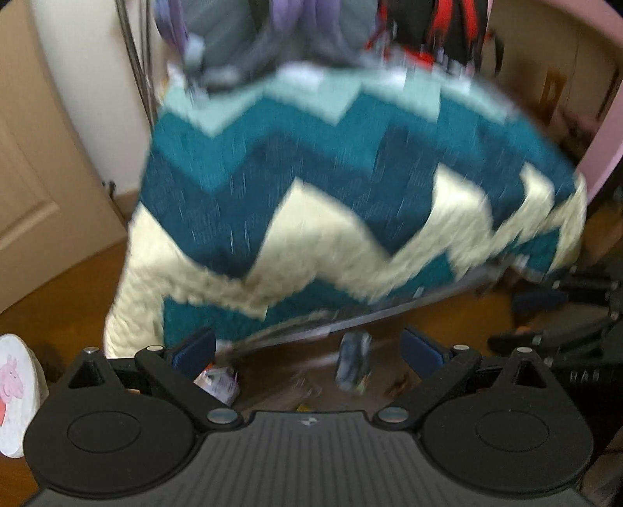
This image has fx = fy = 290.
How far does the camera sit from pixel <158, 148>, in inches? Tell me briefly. Relative to the camera, pixel <158, 148> sits at a depth of 11.6 inches.
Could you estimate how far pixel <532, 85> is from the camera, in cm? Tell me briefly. Pixel <532, 85> sits 63.1 centimeters from the camera.
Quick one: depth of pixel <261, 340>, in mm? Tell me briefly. From where the picture was taken, pixel <261, 340> is about 451 millimeters away.
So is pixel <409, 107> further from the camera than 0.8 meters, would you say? no
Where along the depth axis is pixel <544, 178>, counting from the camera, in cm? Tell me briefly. From the lens, pixel <544, 178> is about 28.6 centimeters away.
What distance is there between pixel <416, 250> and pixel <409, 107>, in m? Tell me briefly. In the real scene, pixel <416, 250> and pixel <409, 107> are separated by 0.214 meters, point to point.
